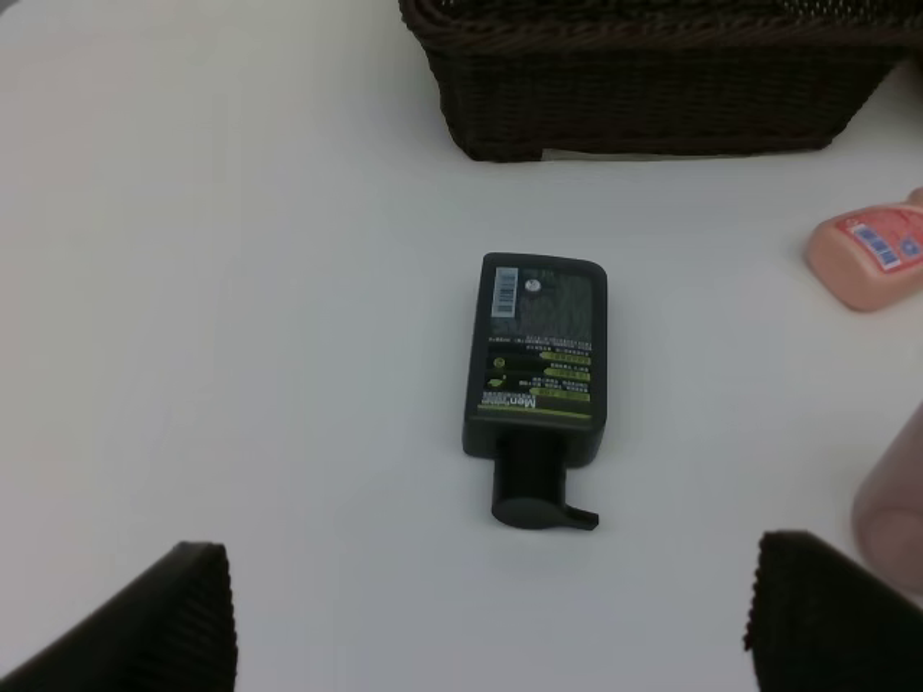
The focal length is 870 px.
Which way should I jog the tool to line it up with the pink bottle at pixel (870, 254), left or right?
right
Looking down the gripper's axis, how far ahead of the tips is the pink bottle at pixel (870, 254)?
approx. 33 cm
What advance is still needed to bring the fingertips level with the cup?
approx. 20 cm
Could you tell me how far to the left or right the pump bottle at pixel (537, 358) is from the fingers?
right 3 cm
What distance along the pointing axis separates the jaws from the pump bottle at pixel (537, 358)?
approx. 27 cm
